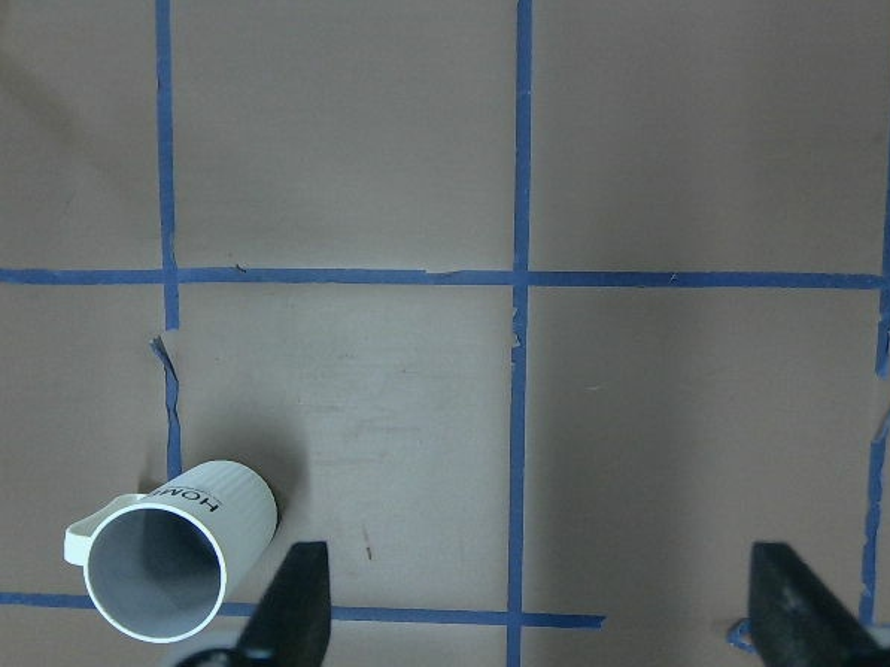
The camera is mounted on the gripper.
**Question:** The gripper must shift which way to line up with the cup at (x=164, y=555), left or right?
**Answer:** left

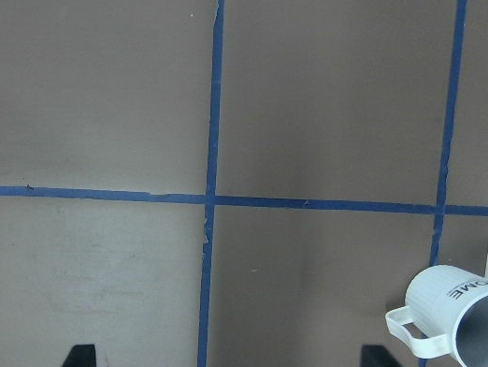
**Question:** The gripper must shift which way to line up with the cup at (x=445, y=297), left or right?
**Answer:** right

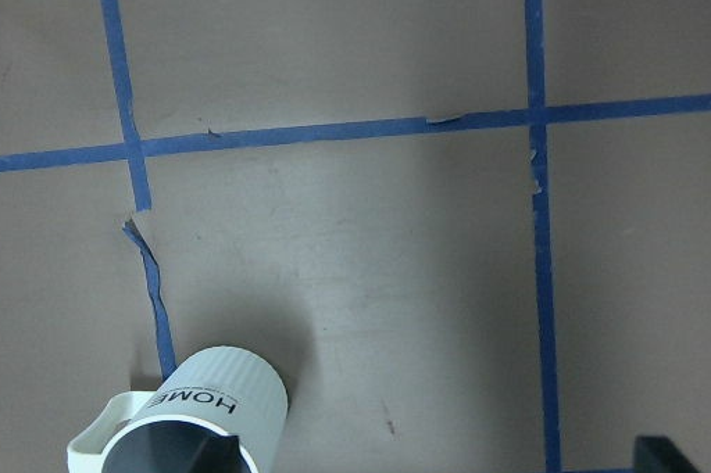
**Question:** The gripper must shift which way to line up with the cup at (x=136, y=448), left or right?
**Answer:** left

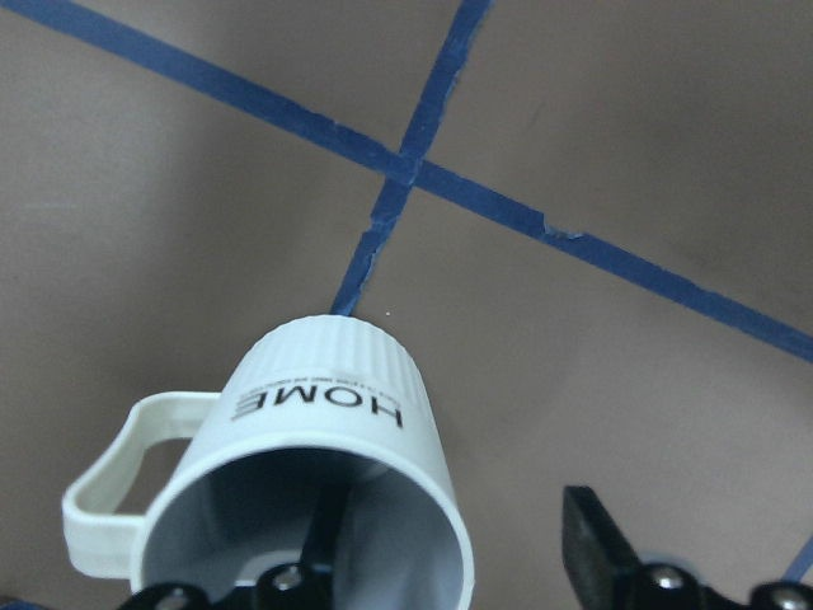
**Question:** The gripper must shift which way to line up with the cup at (x=323, y=406), left or right?
**Answer:** left

